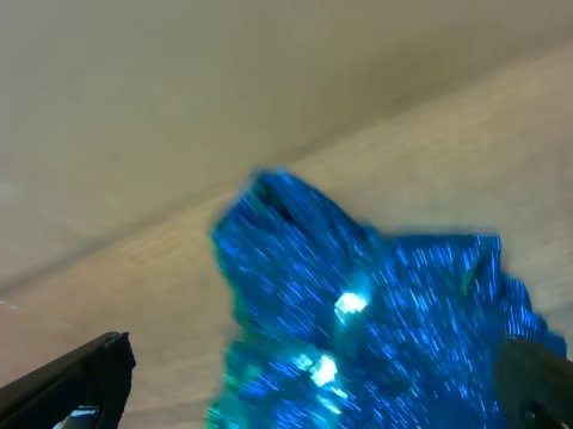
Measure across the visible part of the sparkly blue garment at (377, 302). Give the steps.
Real span ≈ 14.6 cm
Edge pixels: (235, 299), (531, 307)
Apparent span = √((531 - 235)² + (307 - 299)²) = 296 px
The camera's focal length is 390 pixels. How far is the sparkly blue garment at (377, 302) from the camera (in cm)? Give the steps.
Distance = focal length · real span / apparent span = 390 · 14.6 / 296 = 19.2 cm
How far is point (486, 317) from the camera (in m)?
0.16
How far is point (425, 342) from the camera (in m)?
0.17
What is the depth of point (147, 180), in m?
0.32
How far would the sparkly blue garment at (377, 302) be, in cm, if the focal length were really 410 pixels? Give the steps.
Distance = focal length · real span / apparent span = 410 · 14.6 / 296 = 20.2 cm
